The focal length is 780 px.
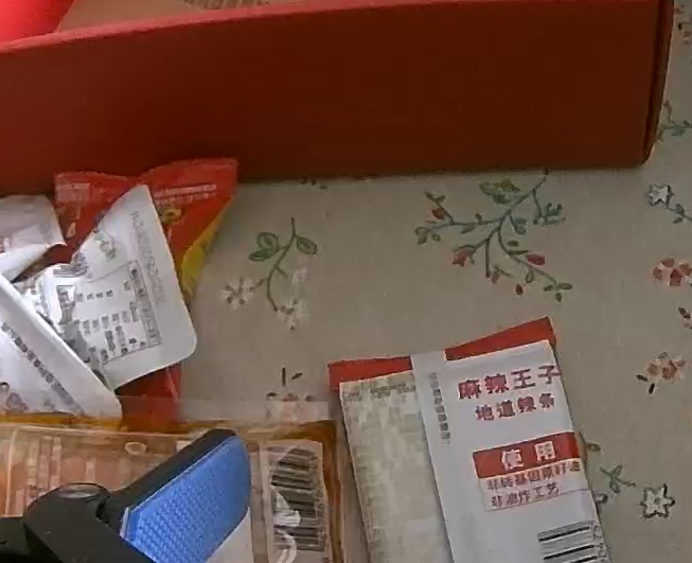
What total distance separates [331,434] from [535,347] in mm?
61

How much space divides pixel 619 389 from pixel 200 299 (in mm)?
132

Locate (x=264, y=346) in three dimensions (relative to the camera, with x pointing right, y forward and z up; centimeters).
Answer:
(-2.5, 23.9, -1.9)

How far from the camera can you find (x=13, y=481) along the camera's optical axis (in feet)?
0.632

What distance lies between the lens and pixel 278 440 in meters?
0.217

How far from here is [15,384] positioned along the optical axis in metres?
0.205

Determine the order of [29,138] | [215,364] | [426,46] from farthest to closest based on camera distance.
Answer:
[29,138], [215,364], [426,46]

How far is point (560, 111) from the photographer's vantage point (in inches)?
9.07

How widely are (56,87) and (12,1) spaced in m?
0.147

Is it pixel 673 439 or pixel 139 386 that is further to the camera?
pixel 139 386

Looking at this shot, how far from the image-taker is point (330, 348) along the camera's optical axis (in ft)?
0.766

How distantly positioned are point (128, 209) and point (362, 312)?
0.079m

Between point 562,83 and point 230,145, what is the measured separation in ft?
0.355

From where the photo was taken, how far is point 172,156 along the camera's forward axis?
0.866ft

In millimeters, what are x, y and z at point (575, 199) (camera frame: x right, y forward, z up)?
(73, 246, 26)

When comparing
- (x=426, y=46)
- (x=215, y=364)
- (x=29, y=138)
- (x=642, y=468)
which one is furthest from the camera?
(x=29, y=138)

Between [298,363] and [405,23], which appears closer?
[405,23]

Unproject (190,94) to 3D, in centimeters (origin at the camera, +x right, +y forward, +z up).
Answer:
(-5.0, 23.9, 5.7)

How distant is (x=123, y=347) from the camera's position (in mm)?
214

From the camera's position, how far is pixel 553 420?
0.197m

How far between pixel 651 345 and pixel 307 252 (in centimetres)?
11.1

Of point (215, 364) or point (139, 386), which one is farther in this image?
point (215, 364)

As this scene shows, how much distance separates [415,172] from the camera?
0.262m
